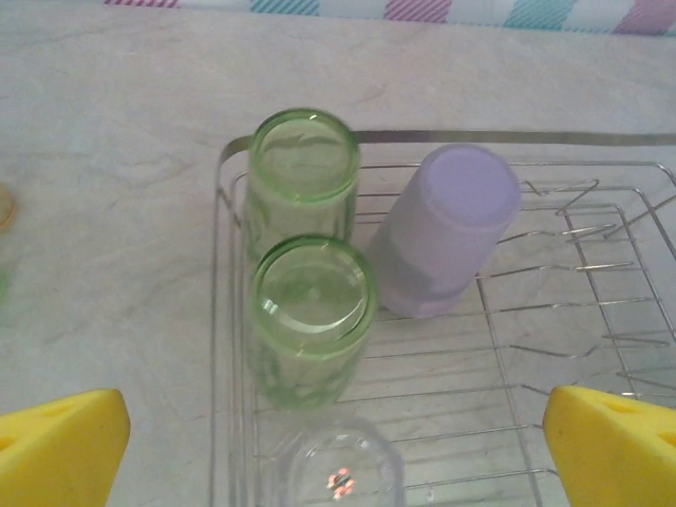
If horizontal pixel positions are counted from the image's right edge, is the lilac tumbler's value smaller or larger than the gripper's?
Smaller.
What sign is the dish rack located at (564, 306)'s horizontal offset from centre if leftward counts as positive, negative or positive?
Negative.
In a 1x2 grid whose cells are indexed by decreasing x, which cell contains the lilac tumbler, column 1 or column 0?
Column 0.
